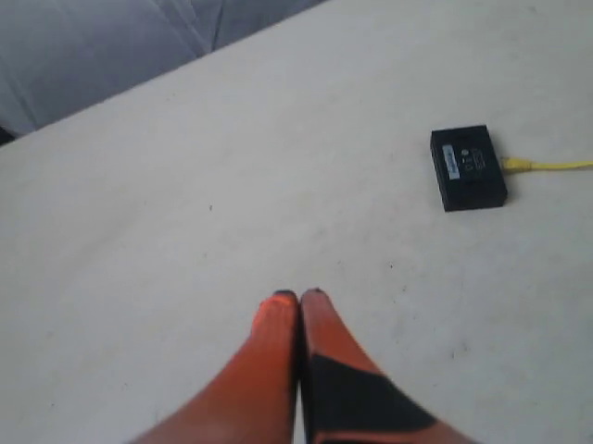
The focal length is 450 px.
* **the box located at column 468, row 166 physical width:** 6 cm
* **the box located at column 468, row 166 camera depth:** 43 cm
